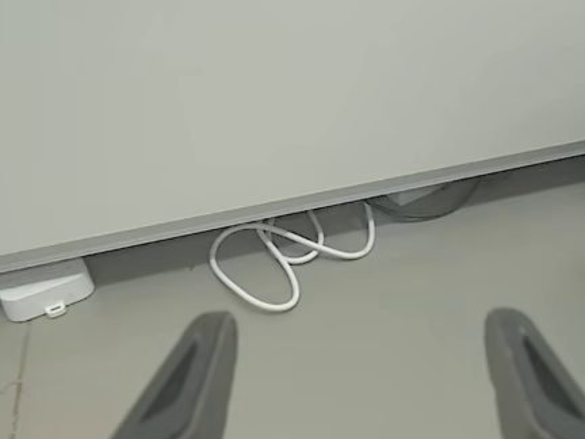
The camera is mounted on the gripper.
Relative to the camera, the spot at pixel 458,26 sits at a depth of 0.66 metres.
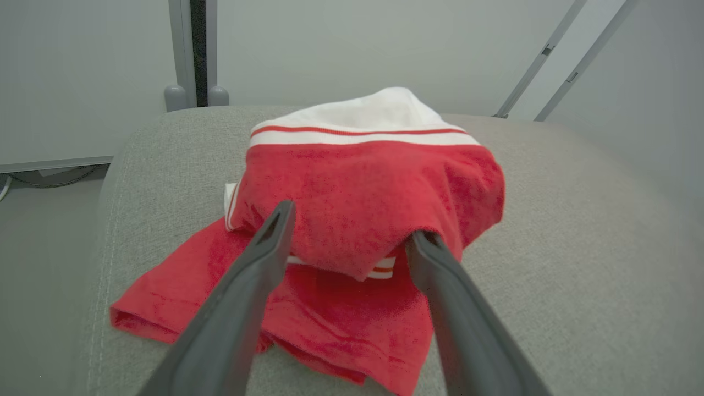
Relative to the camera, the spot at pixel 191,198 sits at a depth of 0.21 metres.
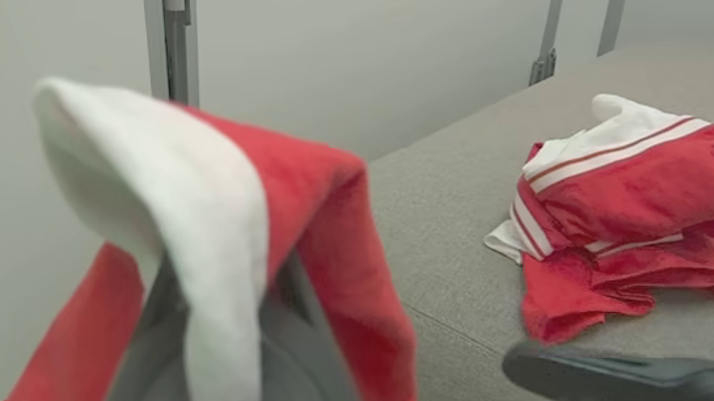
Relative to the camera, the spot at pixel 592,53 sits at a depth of 1.55 metres.
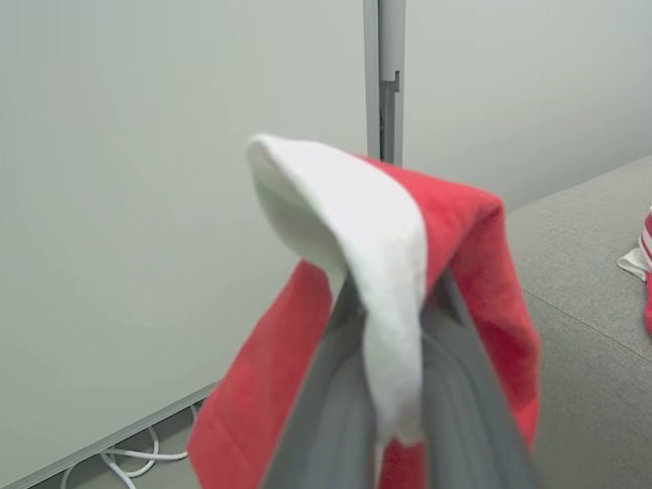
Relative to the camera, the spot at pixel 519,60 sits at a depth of 0.89 metres.
